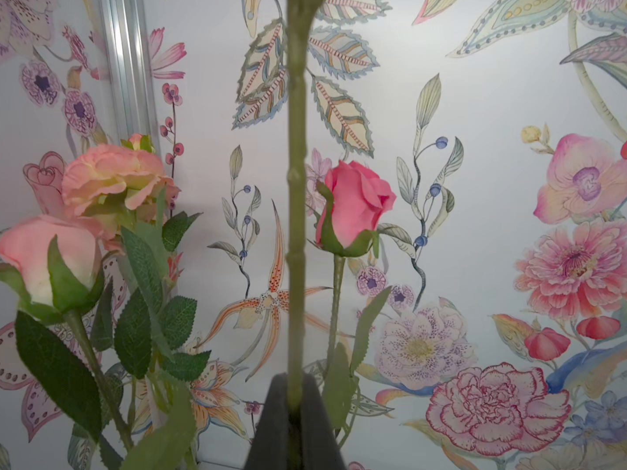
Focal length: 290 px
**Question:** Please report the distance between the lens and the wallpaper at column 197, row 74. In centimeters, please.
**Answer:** 34.2

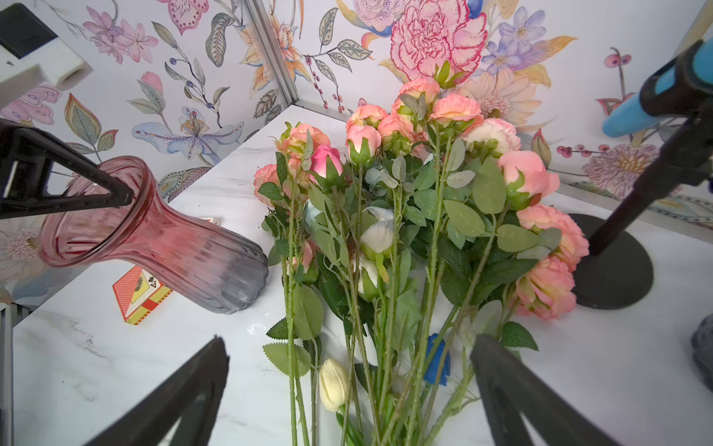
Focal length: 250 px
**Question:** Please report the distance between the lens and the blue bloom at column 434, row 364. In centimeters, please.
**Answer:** 24.6

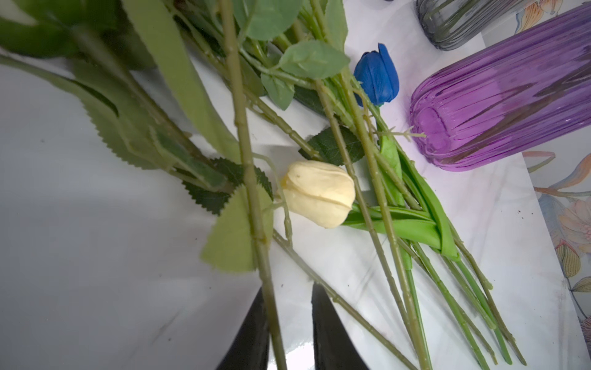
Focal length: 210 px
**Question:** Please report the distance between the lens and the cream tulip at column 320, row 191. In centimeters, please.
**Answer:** 10.3

